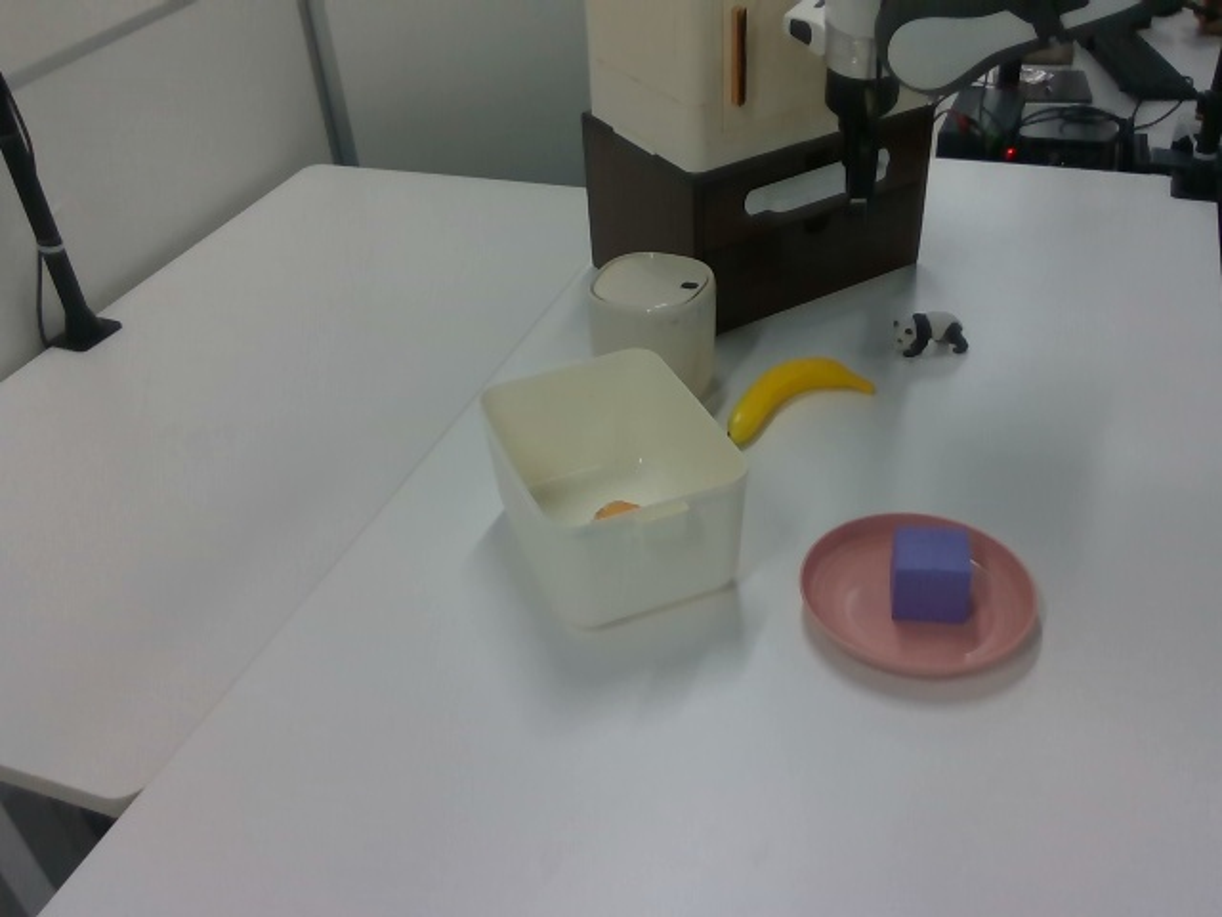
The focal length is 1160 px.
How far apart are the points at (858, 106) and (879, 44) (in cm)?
15.5
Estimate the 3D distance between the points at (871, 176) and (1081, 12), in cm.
30.6
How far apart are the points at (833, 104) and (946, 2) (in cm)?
23.6
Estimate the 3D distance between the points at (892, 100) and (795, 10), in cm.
13.3
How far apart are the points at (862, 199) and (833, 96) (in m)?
0.119
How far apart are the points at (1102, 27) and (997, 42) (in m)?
0.080
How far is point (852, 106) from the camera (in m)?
1.172
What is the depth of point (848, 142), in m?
1.220
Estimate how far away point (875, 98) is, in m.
1.162
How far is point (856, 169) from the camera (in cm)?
119.3
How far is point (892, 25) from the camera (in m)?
0.989
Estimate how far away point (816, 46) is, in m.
1.157
